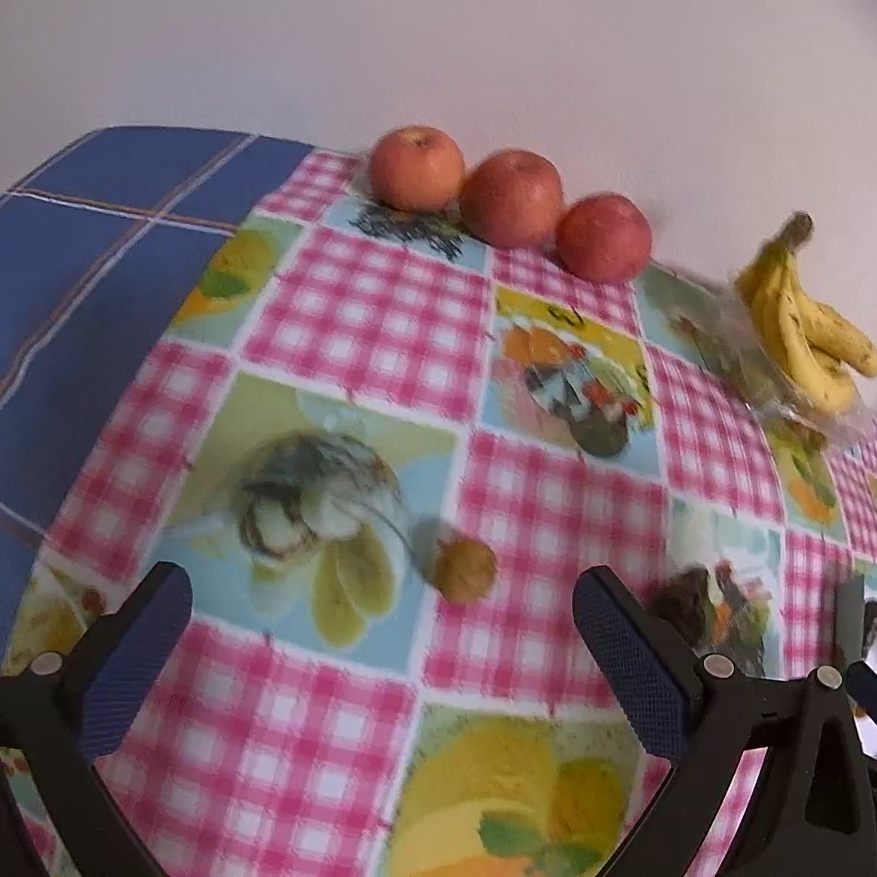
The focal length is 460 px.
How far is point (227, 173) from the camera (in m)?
0.320
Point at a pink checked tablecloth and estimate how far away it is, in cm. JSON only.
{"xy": [371, 324], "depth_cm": 24.5}
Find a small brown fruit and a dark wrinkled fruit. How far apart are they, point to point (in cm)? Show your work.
Small brown fruit: pixel (466, 571), depth ≈ 16.8 cm
Dark wrinkled fruit: pixel (682, 597), depth ≈ 16.2 cm
Difference in the image plane ≈ 10.4 cm
Depth difference = 16.8 - 16.2 = 0.6 cm
Total distance = sqrt(difference in the image plane^2 + depth difference^2) = sqrt(10.4^2 + 0.6^2) = 10.4 cm
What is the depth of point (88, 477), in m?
0.180
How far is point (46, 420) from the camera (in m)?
0.190
